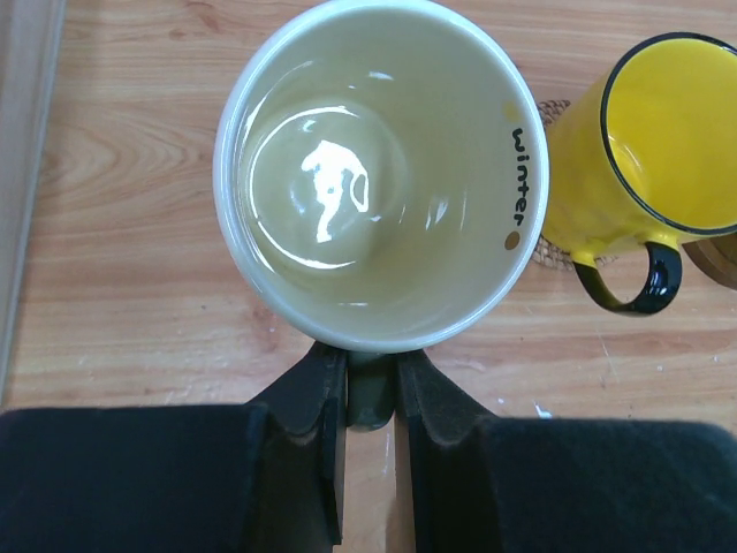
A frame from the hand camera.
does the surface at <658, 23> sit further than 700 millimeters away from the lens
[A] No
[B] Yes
A
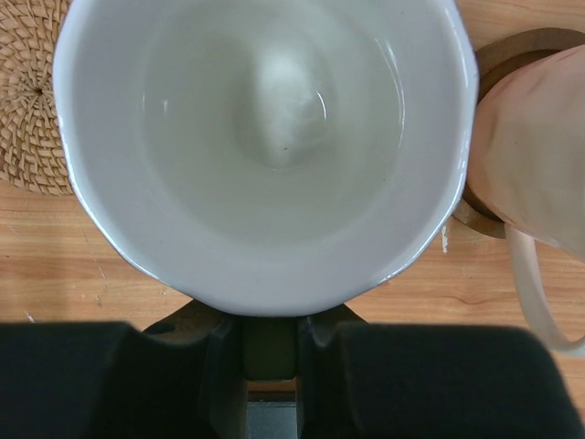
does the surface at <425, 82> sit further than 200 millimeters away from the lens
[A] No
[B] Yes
A
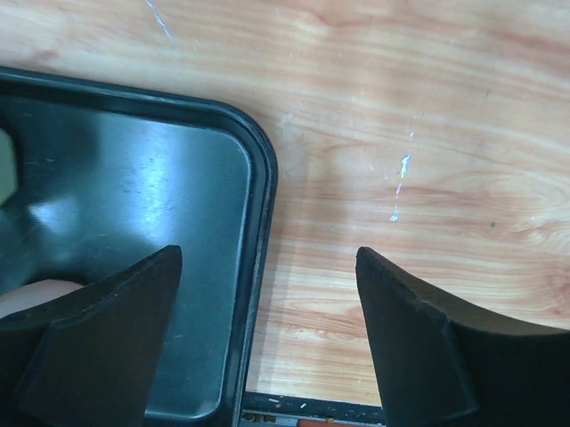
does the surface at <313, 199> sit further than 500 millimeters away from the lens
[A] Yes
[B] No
B
